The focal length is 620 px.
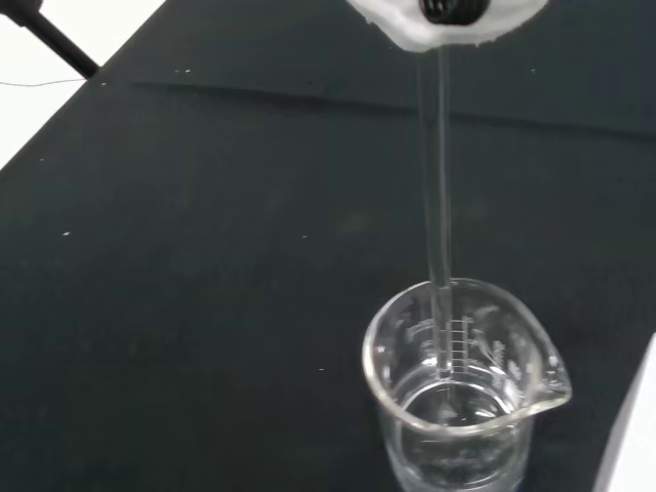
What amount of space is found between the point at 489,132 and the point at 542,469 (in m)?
0.247

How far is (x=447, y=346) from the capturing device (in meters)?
0.291

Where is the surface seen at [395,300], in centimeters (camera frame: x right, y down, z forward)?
(2.6, 2.2, 25.6)

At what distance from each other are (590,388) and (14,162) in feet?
1.541

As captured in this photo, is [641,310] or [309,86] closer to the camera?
[641,310]

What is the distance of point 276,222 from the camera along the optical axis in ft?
1.424

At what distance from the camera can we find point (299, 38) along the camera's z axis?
584 mm

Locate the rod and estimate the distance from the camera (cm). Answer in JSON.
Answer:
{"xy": [442, 205], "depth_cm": 41.8}

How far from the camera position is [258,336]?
37.5 cm

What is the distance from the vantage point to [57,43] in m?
0.593

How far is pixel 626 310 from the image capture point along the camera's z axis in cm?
34.7

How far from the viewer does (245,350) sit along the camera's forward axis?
371 mm

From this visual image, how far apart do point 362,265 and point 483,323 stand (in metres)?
0.137

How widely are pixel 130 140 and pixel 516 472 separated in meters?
0.397

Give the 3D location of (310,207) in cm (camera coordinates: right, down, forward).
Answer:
(-1.5, -2.8, 43.8)

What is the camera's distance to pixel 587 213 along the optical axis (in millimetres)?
395

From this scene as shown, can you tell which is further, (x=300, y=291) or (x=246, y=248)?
(x=246, y=248)

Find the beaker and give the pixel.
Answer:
[456, 394]

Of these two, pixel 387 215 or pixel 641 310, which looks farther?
pixel 387 215
